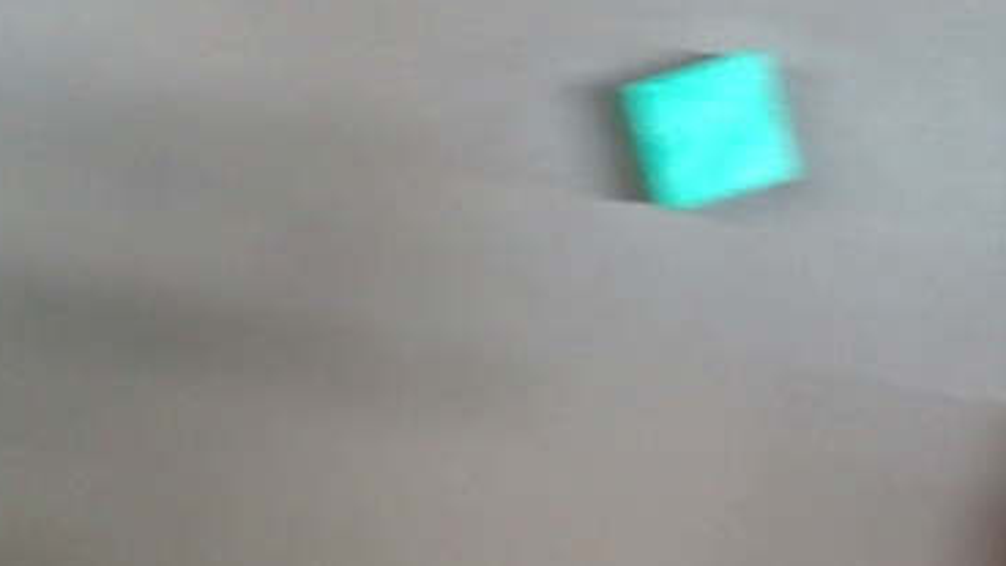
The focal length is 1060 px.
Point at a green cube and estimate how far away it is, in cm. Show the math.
Location: (706, 129)
Edge pixels: (692, 63), (731, 197)
Span in pixels = sqrt((731 - 692)^2 + (197 - 63)^2) = 140 px
Real span ≈ 5.1 cm
Distance = focal length * real span / span in pixels = 1060 * 5.1 / 140 = 38.6 cm
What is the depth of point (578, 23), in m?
0.43
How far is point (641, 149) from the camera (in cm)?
44.1
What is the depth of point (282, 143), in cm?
43.8
